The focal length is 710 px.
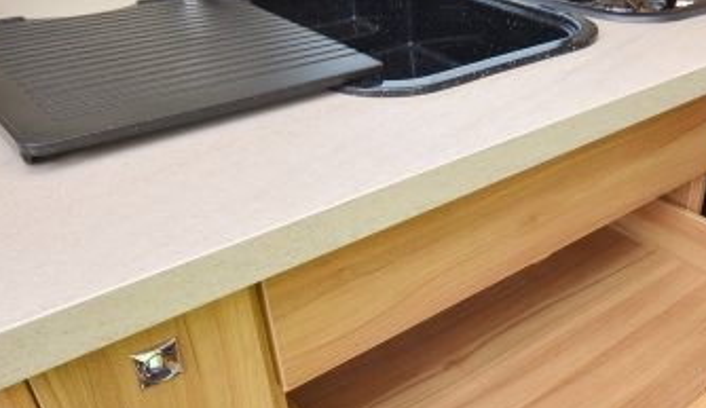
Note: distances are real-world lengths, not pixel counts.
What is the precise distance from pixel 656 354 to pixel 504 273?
27cm

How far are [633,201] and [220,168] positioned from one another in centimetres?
49

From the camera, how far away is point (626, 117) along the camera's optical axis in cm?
68

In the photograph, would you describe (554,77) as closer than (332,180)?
No

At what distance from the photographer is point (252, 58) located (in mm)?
776

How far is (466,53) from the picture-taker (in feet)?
3.43

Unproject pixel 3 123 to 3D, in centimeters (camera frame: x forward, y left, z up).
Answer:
(66, 27, 6)

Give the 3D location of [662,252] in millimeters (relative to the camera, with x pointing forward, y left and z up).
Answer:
(995, -464, -71)

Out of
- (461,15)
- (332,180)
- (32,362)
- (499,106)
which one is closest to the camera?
(32,362)

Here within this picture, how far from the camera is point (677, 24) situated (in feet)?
2.88

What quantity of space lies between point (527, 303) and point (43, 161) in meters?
0.61

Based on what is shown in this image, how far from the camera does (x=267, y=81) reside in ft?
2.34

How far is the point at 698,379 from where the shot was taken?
2.57 feet

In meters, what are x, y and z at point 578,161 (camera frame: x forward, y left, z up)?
(0.73, -0.24, 0.05)

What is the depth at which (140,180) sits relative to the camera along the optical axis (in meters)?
0.59

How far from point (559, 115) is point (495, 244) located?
0.14 metres

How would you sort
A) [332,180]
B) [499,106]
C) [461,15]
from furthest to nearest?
[461,15] > [499,106] > [332,180]

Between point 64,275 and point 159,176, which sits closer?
point 64,275

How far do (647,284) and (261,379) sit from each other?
0.60m

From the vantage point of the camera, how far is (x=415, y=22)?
1.14m

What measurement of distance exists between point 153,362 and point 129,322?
0.06 metres

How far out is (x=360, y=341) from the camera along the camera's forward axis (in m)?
0.64

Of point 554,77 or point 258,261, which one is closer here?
point 258,261
